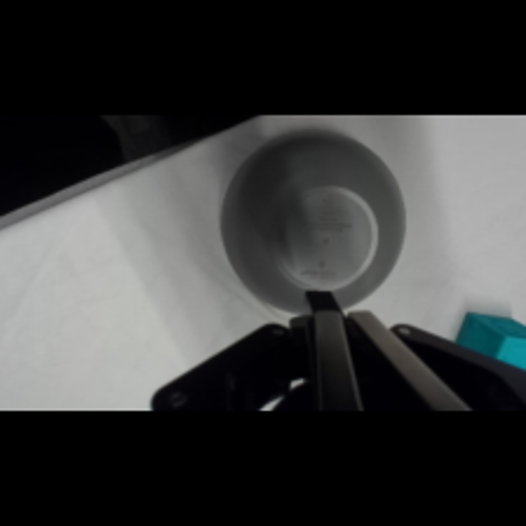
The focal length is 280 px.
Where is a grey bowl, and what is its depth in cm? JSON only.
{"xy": [308, 210], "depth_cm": 21.9}
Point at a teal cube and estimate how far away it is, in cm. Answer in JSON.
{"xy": [498, 339], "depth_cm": 27.2}
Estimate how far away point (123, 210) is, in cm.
26.7
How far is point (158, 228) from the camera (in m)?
0.273
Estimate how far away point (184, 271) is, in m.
0.285
